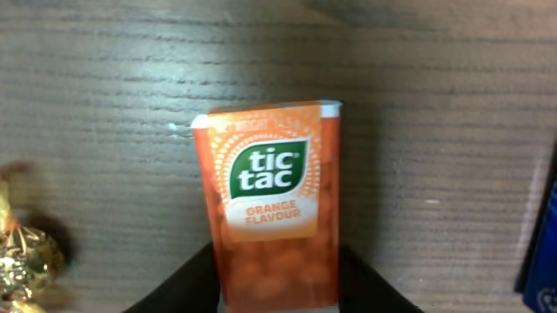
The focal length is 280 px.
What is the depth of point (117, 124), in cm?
8.2
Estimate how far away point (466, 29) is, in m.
0.079
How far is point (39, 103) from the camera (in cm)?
7.9
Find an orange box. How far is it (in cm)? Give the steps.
Pixel: (267, 146)
Opposite edges: (207, 211), (338, 202)
Span in the image = √((338 - 207)² + (211 - 202)²) = 131 px
Actual span ≈ 3.6 cm
Distance = focal length × actual span / span in the image = 280 × 3.6 / 131 = 7.7 cm
